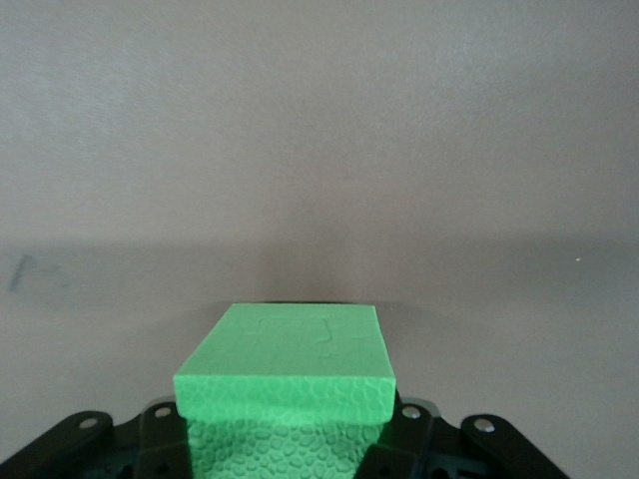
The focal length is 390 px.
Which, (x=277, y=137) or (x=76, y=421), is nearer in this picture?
(x=76, y=421)

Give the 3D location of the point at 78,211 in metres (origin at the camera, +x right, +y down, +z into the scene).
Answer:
(-0.109, -0.015, 0.171)

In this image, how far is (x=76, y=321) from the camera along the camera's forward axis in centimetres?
18.0

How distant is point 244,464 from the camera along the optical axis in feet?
0.341

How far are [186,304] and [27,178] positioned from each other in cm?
8.8

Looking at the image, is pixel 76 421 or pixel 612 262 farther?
pixel 612 262

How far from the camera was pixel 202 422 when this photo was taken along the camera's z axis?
0.340ft

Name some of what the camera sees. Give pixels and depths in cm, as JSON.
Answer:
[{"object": "green block", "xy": [285, 383], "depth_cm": 10.1}]

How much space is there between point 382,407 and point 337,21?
0.147 meters

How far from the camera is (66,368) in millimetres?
184

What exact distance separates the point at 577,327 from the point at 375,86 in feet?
0.486

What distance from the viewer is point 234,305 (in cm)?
16.3

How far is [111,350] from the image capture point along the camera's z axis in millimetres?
183

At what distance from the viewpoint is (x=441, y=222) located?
17.4cm

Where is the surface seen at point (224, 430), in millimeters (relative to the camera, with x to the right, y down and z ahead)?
(-26, 50, 103)

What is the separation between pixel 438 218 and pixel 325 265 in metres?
0.055

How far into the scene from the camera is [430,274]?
0.586ft

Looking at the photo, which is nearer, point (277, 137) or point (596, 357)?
point (277, 137)
